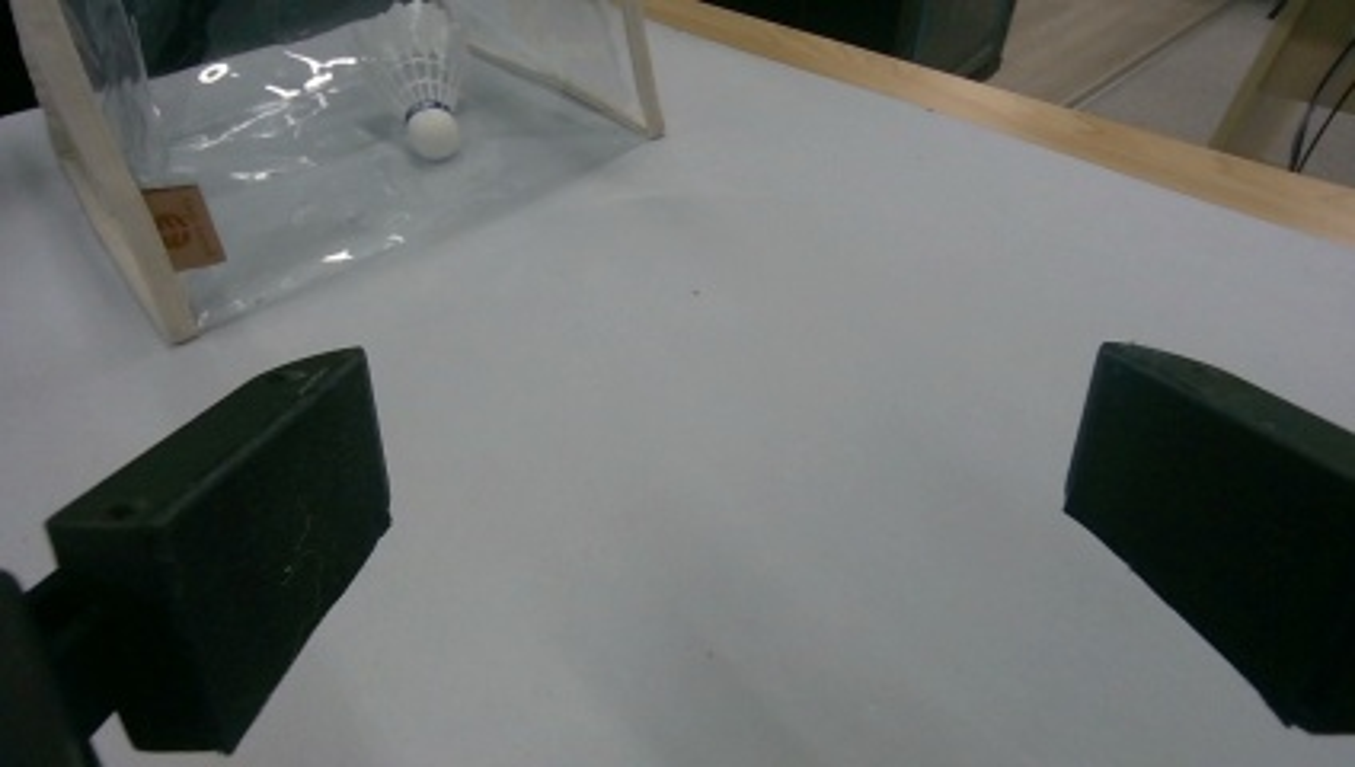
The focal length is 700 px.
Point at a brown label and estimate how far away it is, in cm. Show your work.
Position in the image: (177, 202)
Opposite edges: (171, 190), (201, 267)
Size in the image = sqrt((201 - 171)^2 + (267 - 190)^2) = 83 px
True size: about 2.9 cm
Depth = focal length * true size / size in the image = 700 * 2.9 / 83 = 24.5 cm
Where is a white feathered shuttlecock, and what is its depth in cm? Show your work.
Position in the image: (410, 43)
Opposite edges: (383, 92), (462, 66)
Size in the image = sqrt((462 - 383)^2 + (92 - 66)^2) = 83 px
True size: about 5.1 cm
Depth = focal length * true size / size in the image = 700 * 5.1 / 83 = 43.0 cm
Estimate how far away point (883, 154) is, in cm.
35.1
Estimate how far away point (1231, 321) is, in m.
0.254
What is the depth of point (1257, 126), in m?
1.214
